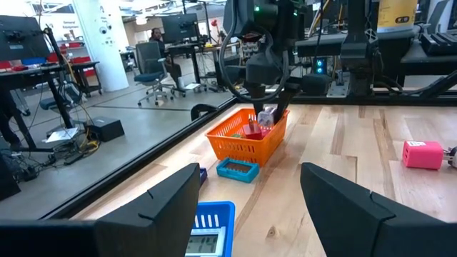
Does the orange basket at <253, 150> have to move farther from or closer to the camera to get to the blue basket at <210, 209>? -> closer
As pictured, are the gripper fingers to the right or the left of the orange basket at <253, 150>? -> left
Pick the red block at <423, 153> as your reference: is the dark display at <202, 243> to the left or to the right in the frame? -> left
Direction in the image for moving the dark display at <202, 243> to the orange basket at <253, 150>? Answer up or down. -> up
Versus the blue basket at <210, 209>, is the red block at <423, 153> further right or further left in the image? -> right
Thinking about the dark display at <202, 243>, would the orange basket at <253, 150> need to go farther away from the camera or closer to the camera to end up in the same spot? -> closer
